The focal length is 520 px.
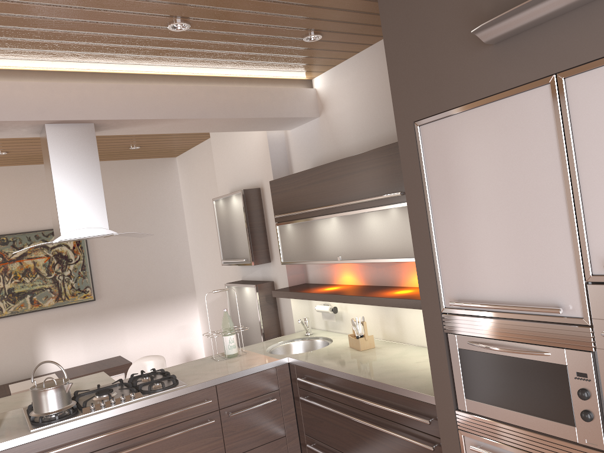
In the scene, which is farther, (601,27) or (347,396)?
(347,396)

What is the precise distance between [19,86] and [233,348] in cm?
197

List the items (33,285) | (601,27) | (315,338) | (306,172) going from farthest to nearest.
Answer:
(33,285)
(315,338)
(306,172)
(601,27)

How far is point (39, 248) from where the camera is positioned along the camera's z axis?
17.3 feet

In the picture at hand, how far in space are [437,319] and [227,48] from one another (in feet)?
5.81

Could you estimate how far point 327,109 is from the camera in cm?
354

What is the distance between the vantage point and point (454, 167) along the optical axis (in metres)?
1.94

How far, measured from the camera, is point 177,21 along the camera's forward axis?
2.36 meters

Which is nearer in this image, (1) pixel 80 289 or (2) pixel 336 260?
(2) pixel 336 260

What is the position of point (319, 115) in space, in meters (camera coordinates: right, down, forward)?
(0.12, -0.77, 3.62)

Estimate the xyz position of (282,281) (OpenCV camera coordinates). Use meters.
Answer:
(-0.15, 0.43, 4.03)

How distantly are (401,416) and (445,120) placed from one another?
1.35m

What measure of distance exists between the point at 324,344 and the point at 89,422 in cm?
160

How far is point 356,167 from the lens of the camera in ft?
9.38

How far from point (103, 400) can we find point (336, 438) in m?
1.30

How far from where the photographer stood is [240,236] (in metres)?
4.20

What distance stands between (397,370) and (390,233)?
700 millimetres

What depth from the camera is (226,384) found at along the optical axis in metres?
3.03

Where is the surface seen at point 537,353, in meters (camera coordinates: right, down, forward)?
(0.77, 0.42, 1.72)

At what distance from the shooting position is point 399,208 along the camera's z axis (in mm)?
2626

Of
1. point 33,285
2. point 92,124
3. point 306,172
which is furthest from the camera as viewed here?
point 33,285

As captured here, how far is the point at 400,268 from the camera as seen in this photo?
3119 mm
